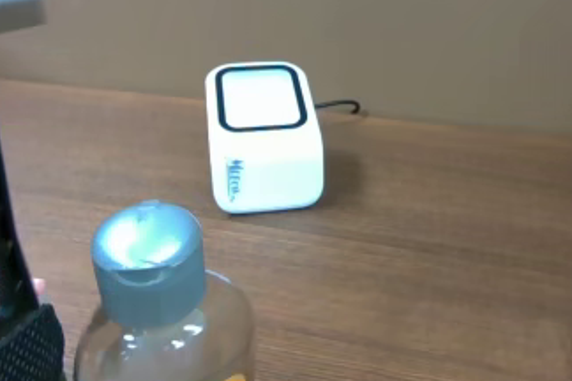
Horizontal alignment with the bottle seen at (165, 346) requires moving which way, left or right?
left

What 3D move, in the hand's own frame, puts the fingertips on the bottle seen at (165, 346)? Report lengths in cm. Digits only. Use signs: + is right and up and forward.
[-5.1, -5.7, 5.5]

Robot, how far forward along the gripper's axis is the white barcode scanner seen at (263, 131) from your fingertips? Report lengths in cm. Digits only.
35.0

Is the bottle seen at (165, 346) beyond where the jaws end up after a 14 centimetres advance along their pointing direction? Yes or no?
No.

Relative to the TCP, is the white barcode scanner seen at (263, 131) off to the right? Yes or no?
No.

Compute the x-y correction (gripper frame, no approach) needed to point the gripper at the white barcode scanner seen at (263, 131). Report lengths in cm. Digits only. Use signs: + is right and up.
[-6.3, -12.2]

